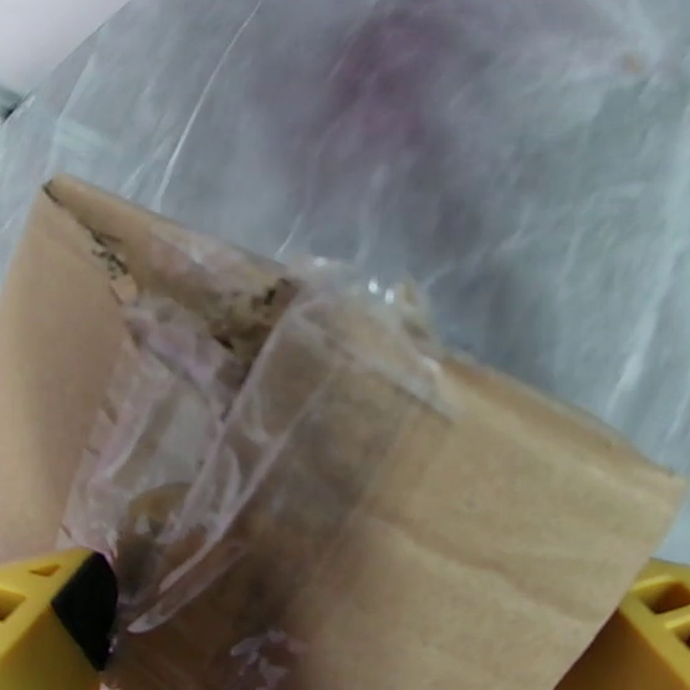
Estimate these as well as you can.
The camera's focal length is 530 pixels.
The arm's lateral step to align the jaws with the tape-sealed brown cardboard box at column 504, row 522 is 19 millimetres right.
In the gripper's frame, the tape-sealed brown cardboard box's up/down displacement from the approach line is 35 millimetres up.
